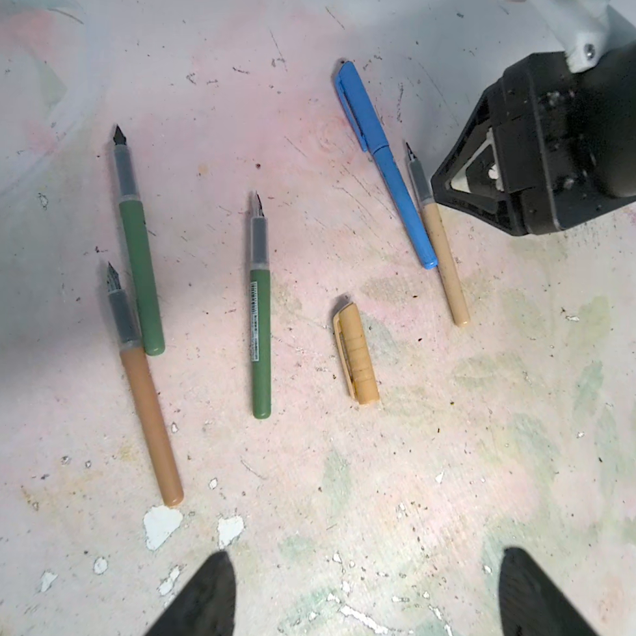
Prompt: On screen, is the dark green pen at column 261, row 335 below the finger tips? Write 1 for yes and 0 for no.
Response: 0

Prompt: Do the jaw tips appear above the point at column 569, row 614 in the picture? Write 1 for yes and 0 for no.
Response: 1

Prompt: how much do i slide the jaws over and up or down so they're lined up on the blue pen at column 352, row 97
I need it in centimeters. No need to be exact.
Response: left: 1 cm / up: 7 cm

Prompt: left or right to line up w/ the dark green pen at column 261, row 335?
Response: left

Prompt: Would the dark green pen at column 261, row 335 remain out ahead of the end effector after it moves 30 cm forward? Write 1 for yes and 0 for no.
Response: 0

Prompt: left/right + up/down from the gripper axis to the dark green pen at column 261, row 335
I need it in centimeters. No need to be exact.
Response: left: 6 cm / down: 4 cm

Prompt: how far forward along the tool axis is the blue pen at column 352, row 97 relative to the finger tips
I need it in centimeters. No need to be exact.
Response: about 25 cm

